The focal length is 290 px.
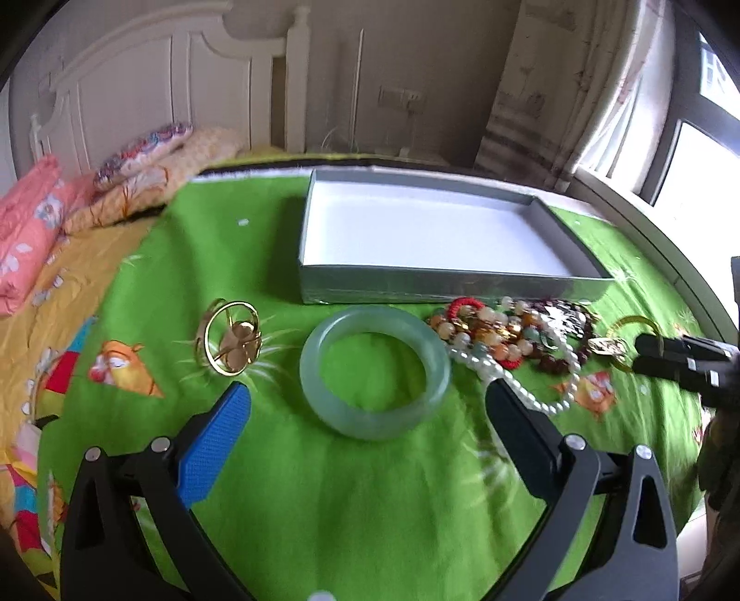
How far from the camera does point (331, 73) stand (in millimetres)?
739

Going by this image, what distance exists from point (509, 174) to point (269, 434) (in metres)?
0.901

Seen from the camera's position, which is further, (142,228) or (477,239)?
(142,228)

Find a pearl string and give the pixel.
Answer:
[571,385]

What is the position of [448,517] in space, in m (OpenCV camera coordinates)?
(0.033, 0.088, 0.090)

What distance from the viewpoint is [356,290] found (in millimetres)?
153

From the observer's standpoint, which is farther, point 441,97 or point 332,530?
point 441,97

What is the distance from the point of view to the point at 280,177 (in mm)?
307

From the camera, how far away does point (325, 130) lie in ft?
2.915

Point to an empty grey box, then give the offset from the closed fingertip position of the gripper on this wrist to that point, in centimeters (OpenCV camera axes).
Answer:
(430, 240), offset (5.1, -8.8, 9.7)

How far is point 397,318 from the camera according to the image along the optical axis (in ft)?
0.479

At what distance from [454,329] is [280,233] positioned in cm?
15.4

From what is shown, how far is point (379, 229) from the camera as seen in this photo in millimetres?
229

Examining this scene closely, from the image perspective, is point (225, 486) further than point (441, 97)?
No

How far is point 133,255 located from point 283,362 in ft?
0.612

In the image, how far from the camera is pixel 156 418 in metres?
0.102

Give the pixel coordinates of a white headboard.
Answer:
(152,88)

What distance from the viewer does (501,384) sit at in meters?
0.092

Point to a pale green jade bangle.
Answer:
(374, 372)

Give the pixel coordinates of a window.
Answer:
(703, 157)

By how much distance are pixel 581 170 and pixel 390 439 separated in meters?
0.782

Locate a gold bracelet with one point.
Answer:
(229, 340)

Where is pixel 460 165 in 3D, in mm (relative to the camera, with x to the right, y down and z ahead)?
(379, -575, 1033)
